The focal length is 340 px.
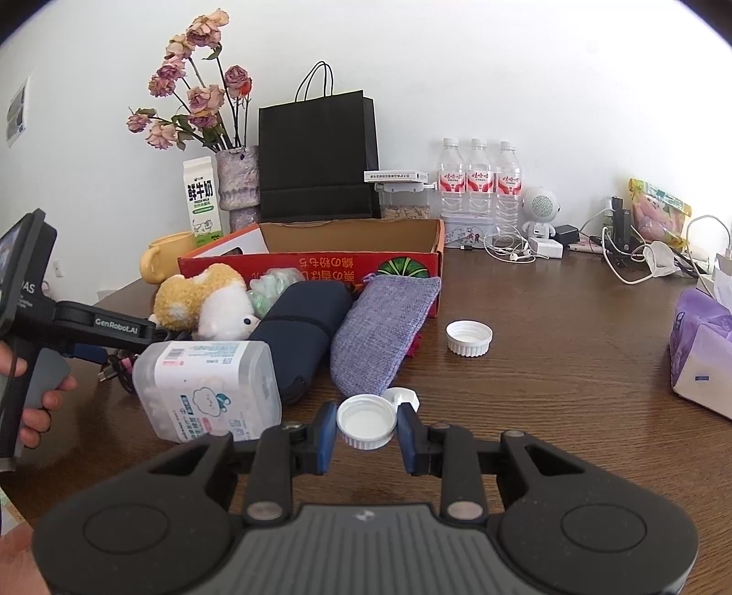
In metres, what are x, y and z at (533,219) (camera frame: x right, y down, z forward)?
(0.366, -0.243, 0.654)

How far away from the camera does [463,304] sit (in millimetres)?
390

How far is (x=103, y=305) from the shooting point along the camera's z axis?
0.48 meters

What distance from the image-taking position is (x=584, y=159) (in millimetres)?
597

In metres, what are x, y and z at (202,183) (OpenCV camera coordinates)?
(-0.376, -0.337, 0.664)

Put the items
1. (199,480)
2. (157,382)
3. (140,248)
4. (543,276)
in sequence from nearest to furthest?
1. (199,480)
2. (157,382)
3. (543,276)
4. (140,248)

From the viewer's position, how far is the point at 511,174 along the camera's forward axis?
0.63m

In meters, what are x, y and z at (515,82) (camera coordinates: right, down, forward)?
(0.336, -0.557, 0.559)

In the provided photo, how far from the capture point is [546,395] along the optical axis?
231mm

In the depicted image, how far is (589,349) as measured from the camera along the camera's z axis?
0.28 meters

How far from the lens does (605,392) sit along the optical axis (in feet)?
0.73

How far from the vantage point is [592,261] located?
57.2 cm

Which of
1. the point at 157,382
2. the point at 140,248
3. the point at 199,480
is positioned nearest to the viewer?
the point at 199,480

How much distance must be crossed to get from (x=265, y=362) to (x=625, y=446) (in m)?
0.24

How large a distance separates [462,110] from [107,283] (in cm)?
138.5

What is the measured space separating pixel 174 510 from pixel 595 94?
3.087 feet

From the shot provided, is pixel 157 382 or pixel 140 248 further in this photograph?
pixel 140 248

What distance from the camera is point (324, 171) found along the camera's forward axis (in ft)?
2.14

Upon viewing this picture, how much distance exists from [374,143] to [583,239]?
0.52 metres

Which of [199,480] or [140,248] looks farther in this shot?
[140,248]

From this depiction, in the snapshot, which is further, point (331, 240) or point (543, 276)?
point (331, 240)

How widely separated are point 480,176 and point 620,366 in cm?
53.0

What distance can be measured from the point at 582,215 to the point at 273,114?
0.75m
